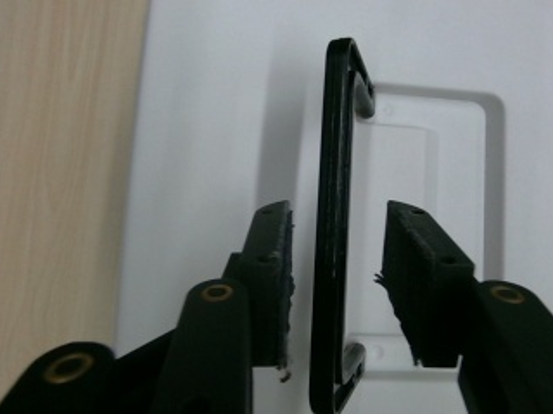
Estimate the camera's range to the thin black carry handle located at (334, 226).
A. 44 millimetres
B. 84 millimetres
B
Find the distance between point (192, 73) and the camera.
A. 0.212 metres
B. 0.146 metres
B
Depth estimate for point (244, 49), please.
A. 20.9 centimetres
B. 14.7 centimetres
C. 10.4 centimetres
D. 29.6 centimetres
B
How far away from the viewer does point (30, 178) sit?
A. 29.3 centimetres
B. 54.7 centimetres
A
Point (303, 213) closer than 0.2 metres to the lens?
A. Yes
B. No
A
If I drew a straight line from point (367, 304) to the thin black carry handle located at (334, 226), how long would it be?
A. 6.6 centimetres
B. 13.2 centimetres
A
